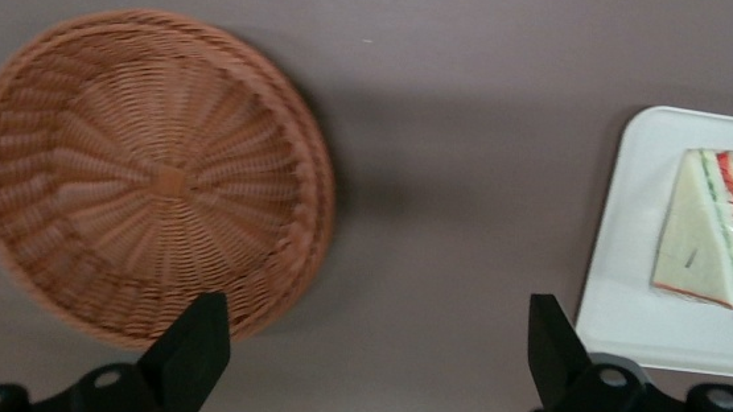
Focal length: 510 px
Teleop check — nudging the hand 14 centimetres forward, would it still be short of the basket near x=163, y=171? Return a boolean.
true
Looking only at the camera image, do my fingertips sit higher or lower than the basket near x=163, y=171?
The fingertips are lower in the camera image.
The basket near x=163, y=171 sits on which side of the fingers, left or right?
For the basket near x=163, y=171, it's left.
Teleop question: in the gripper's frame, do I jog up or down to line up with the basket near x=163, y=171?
It's down in the gripper's frame.
